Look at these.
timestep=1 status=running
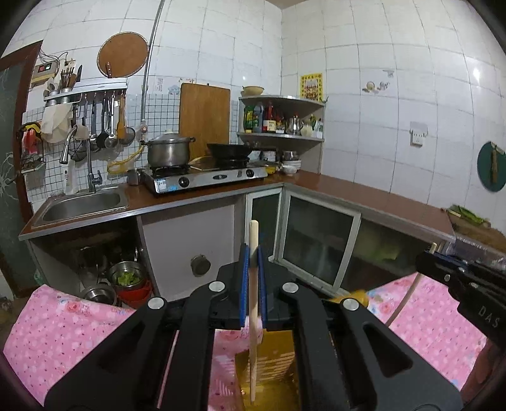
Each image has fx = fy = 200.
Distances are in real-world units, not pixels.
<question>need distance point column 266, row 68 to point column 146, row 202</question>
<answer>It comes to 65.2 in.</answer>
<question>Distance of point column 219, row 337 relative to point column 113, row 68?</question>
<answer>Best guess: 57.3 in.</answer>
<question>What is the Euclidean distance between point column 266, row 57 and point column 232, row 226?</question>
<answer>It's about 64.9 in.</answer>
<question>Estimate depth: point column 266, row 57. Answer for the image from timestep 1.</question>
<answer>Around 61.6 in.</answer>
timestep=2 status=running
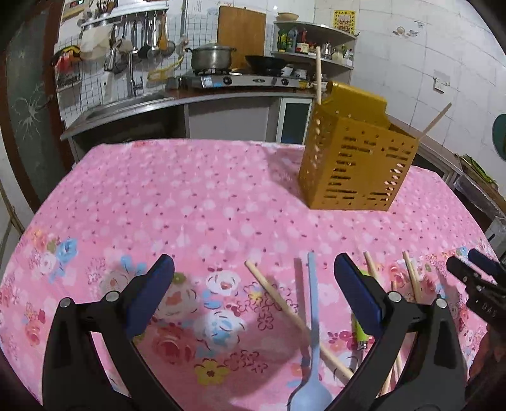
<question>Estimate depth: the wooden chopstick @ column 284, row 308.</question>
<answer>Its depth is about 5.9 in.</answer>
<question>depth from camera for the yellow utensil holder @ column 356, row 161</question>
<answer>8.3 in or so.</answer>
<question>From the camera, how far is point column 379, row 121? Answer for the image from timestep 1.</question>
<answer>Its depth is about 46.1 in.</answer>
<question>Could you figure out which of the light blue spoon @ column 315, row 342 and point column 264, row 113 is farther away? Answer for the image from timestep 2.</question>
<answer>Point column 264, row 113 is the more distant one.</answer>
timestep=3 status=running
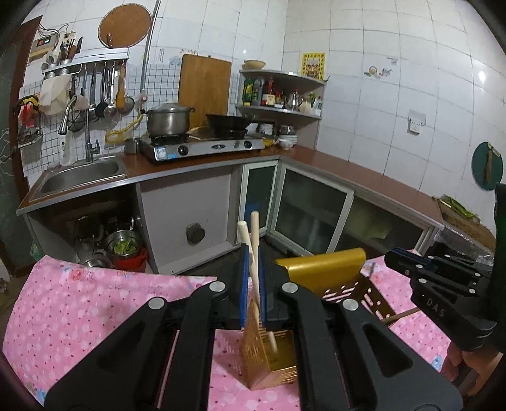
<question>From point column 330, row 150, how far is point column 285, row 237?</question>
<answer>Looks like 33.8 in.</answer>
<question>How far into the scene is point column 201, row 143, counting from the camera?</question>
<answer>About 37.0 in from the camera.</answer>
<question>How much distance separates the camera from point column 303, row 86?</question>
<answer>58.3 in, roughly.</answer>
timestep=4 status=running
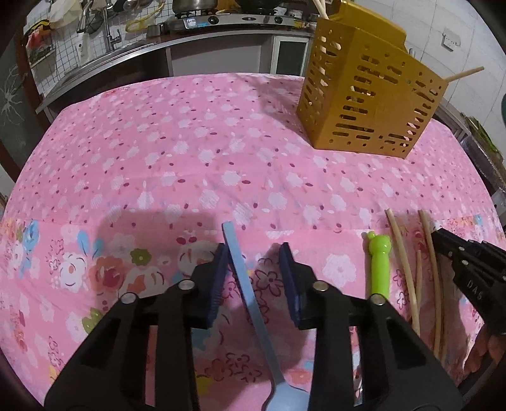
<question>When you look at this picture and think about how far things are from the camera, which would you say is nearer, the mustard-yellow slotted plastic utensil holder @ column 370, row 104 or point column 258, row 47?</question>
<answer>the mustard-yellow slotted plastic utensil holder @ column 370, row 104</answer>
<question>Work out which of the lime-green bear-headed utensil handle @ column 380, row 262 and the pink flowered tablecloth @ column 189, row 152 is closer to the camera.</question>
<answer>Pretty sure it's the lime-green bear-headed utensil handle.</answer>
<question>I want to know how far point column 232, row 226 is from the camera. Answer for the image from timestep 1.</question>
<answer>I'd say 46.5 in.</answer>
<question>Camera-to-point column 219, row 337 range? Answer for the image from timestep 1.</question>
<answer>9.8 in.</answer>
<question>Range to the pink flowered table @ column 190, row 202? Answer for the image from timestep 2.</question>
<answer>Looks like 9.5 in.</answer>
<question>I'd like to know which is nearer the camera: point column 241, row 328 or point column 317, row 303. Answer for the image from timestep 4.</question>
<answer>That's point column 317, row 303.</answer>
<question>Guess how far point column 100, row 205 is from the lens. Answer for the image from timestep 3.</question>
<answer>27.0 in.</answer>
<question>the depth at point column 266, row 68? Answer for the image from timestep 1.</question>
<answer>I'd estimate 62.7 in.</answer>
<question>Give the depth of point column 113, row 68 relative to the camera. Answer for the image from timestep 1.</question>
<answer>Its depth is about 30.8 in.</answer>
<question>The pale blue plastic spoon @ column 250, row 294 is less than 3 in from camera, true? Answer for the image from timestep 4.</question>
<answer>Nope.</answer>
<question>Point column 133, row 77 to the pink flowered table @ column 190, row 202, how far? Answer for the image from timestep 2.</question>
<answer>Looks like 49.3 in.</answer>
